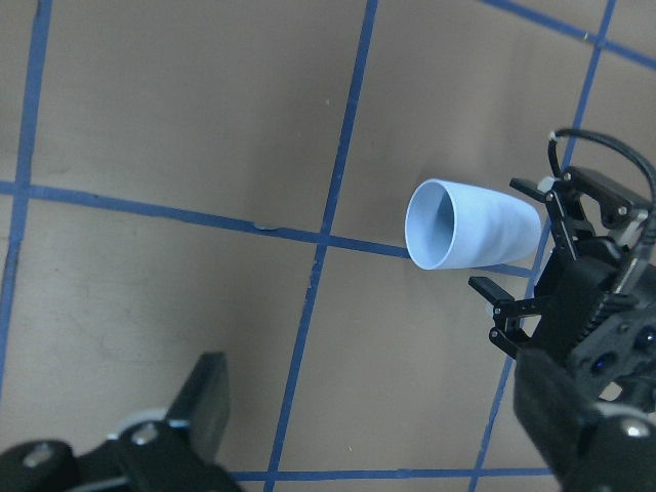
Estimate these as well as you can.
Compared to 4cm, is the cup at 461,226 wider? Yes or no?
yes

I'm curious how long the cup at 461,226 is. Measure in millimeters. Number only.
121

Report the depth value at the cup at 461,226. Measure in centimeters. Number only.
38.6

